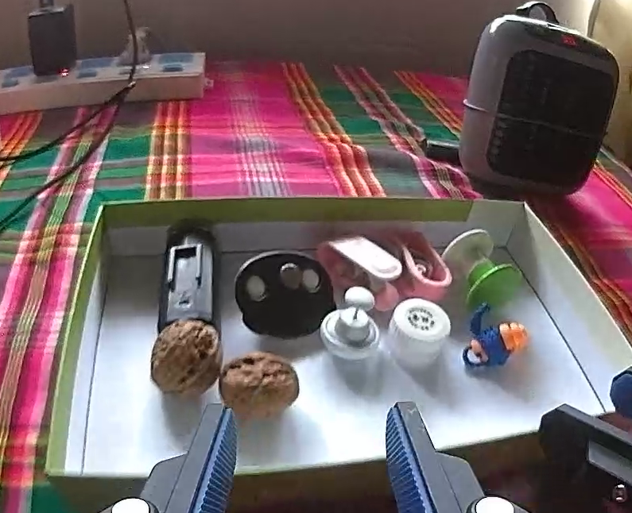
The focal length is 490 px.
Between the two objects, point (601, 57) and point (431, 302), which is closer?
point (431, 302)

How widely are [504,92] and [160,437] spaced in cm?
29.9

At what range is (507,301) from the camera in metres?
0.24

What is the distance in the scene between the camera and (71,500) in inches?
5.18

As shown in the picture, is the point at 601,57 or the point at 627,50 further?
the point at 627,50

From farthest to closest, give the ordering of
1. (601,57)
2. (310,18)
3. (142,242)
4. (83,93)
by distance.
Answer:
(310,18), (83,93), (601,57), (142,242)

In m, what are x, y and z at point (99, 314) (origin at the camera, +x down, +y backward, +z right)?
(0.026, -0.211, -0.100)

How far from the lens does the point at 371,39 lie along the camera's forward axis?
1.952 ft

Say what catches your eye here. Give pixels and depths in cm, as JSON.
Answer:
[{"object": "shallow box", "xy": [565, 260], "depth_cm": 24.0}]

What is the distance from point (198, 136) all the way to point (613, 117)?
2.291ft

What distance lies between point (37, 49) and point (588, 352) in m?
0.50

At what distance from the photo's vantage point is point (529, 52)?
29.3cm

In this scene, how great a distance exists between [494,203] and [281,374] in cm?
16.8

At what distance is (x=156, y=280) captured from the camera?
23.8cm

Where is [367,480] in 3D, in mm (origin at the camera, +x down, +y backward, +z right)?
(74, -149, 17)

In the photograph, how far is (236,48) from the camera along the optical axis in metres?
0.56

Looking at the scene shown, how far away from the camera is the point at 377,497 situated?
16.4cm

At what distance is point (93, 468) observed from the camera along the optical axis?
0.15m
